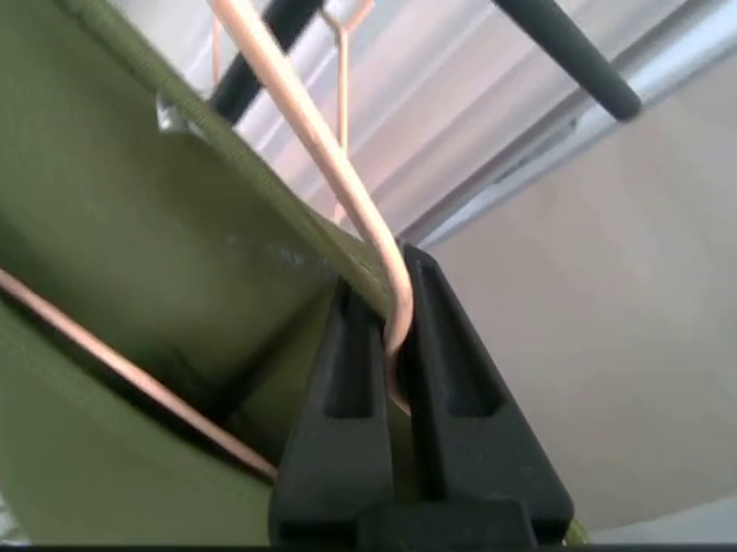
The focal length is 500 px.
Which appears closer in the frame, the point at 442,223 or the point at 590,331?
the point at 590,331

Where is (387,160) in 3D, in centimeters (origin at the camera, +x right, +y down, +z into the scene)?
(4.8, -32.2, 138.1)

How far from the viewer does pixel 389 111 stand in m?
1.206

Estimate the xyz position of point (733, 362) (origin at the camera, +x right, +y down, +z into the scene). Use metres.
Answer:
(0.695, 0.166, 0.978)

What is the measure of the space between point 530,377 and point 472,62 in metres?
0.751

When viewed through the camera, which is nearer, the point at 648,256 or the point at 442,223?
the point at 648,256

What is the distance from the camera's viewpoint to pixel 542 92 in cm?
129.9

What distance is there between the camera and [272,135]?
1.139m

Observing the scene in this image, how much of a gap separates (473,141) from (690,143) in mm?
522

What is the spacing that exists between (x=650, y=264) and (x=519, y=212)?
12.91 inches

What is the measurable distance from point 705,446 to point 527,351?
38.9 centimetres

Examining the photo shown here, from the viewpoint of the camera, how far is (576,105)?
1316mm

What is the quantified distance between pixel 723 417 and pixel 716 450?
0.063 meters

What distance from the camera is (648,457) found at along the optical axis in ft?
3.401

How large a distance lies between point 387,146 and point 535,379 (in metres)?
0.696

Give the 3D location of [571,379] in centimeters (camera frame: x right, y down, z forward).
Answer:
(45.7, 23.4, 114.9)

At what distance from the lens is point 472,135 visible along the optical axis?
4.559 feet

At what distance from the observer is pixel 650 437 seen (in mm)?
1040

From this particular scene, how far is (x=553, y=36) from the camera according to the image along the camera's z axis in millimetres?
320

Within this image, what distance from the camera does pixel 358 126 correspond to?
1215 millimetres

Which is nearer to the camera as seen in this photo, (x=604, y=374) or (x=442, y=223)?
(x=604, y=374)
